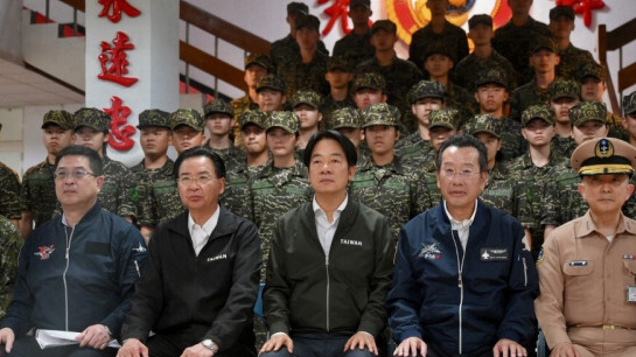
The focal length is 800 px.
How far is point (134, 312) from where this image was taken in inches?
133

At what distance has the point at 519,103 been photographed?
238 inches

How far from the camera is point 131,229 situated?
12.3ft

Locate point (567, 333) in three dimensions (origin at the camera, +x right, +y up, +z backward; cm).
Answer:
(102, -63, -326)

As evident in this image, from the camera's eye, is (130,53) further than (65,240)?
Yes

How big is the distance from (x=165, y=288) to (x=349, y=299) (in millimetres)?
799

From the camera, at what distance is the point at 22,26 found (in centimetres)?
867

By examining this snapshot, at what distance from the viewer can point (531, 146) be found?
474 cm

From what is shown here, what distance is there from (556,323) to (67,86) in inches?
285

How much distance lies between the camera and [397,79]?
6474 millimetres

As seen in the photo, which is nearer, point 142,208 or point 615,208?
point 615,208

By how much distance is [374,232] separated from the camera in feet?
11.3

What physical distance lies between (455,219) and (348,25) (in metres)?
5.72

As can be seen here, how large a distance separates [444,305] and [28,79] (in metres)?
7.24

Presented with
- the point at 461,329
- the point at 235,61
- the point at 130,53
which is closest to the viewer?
the point at 461,329

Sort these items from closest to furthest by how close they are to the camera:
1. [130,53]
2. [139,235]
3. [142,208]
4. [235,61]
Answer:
[139,235] → [142,208] → [130,53] → [235,61]

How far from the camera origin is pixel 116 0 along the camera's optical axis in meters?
6.42

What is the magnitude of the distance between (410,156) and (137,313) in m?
2.30

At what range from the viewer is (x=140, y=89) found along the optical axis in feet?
20.8

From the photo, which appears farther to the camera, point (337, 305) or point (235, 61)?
point (235, 61)

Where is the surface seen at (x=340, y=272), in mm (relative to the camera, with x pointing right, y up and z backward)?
(93, -395, -3361)

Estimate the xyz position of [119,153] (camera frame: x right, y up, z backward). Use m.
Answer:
(-1.55, 0.20, -6.29)

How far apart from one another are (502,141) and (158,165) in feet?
7.41
